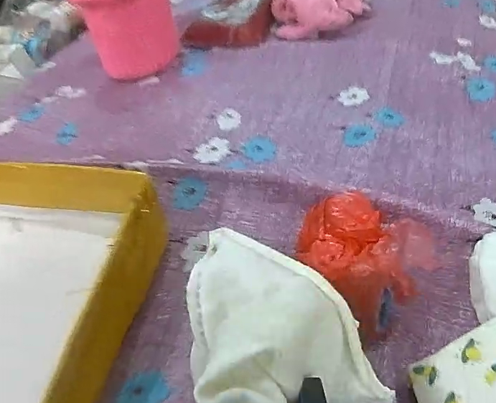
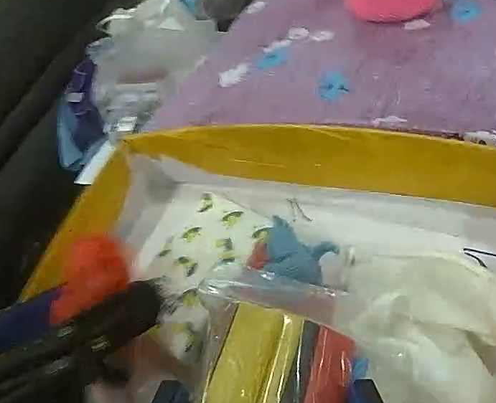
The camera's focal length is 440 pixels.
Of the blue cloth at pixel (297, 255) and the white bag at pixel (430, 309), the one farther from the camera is the blue cloth.
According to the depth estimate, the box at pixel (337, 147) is 19 cm from the camera.
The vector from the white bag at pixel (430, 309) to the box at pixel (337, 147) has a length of 9 cm.
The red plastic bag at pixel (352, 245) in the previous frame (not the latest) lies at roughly 19 cm from the camera.
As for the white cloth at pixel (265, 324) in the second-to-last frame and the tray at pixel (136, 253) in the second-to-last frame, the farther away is the tray.
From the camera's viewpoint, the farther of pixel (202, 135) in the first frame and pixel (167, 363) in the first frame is pixel (202, 135) in the first frame.
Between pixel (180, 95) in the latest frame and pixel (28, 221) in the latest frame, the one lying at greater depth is pixel (28, 221) in the latest frame.
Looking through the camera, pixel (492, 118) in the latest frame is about 20 cm away.
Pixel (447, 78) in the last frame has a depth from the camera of 24 cm.
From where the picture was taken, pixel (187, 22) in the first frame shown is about 44 cm away.
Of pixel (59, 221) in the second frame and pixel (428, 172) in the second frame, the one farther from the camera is pixel (59, 221) in the second frame.
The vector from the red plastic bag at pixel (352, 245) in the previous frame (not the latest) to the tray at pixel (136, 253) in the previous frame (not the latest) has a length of 10 cm.
